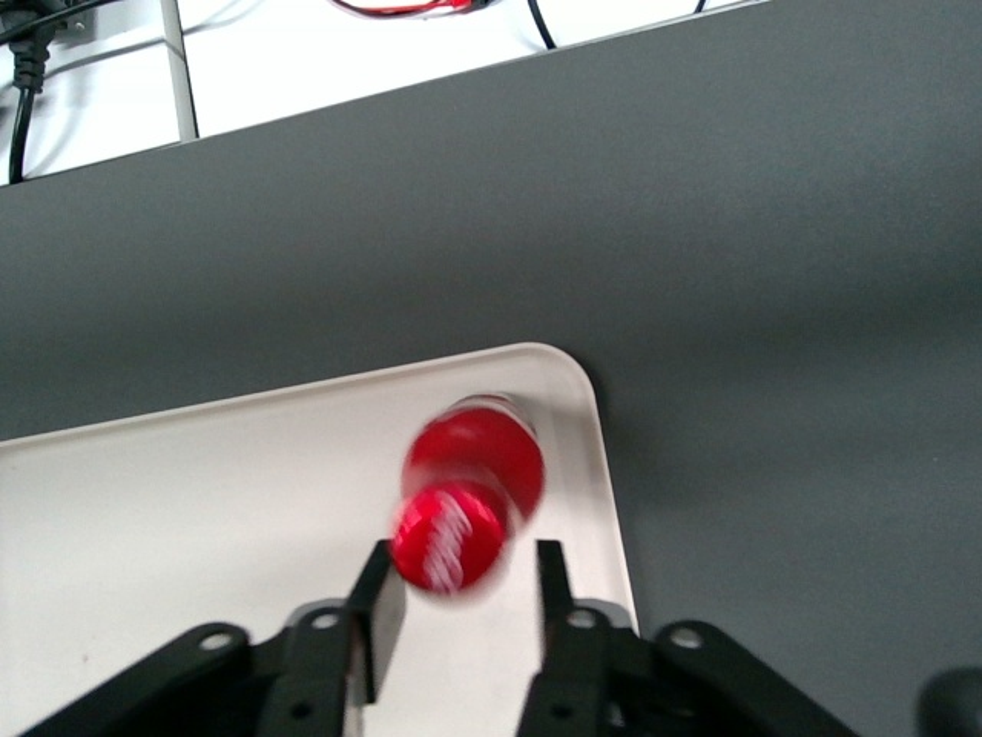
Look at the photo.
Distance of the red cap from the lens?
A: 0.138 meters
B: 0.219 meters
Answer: A
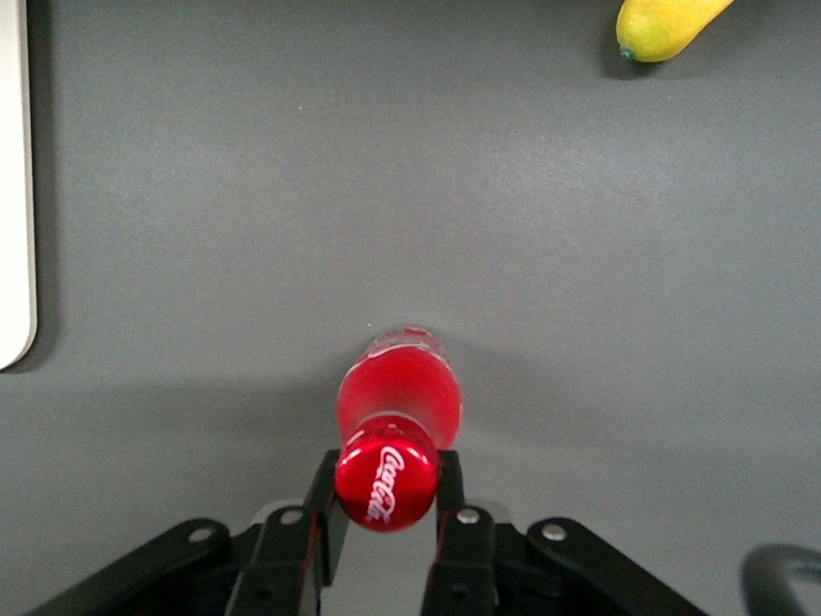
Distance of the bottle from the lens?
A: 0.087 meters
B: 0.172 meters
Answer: B
